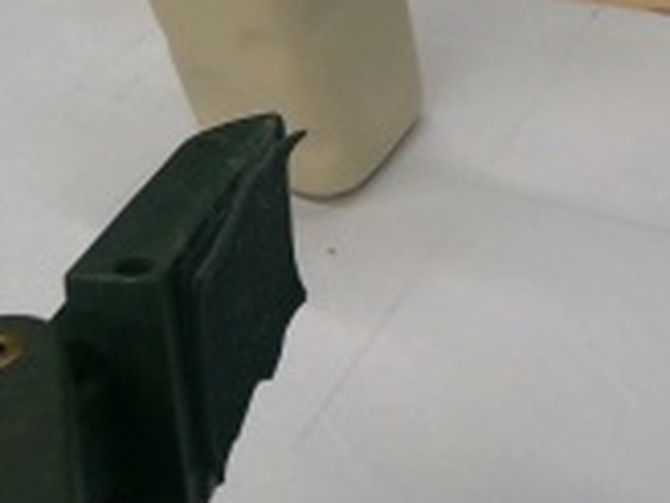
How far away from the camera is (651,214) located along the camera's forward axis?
33.5cm

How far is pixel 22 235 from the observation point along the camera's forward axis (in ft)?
1.360

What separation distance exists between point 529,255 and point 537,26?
165 millimetres

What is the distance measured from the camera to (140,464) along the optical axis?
79 mm

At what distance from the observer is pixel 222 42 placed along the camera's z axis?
0.336m

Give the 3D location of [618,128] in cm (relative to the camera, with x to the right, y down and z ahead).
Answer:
(12.5, -5.4, 37.6)

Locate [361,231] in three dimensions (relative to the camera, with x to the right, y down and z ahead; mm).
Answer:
(12, -9, 367)

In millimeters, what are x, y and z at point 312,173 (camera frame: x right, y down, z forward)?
(-8, -32, 368)

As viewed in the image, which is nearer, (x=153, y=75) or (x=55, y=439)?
(x=55, y=439)

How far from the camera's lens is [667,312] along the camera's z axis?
0.992ft

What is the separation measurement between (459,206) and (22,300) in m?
0.179

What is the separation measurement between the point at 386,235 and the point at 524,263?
59mm

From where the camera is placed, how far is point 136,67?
49.8cm

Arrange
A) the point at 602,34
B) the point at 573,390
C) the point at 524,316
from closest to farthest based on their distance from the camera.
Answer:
the point at 573,390
the point at 524,316
the point at 602,34

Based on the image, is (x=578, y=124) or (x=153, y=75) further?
(x=153, y=75)

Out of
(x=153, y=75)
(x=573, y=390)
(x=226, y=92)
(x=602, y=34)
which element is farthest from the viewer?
(x=153, y=75)

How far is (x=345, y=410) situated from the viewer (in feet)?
1.010

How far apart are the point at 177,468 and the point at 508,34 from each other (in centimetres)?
40.2

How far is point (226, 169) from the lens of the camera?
0.090 metres

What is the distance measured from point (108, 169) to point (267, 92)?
4.88 inches

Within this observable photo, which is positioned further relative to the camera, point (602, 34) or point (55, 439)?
point (602, 34)

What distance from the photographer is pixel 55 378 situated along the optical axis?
68mm
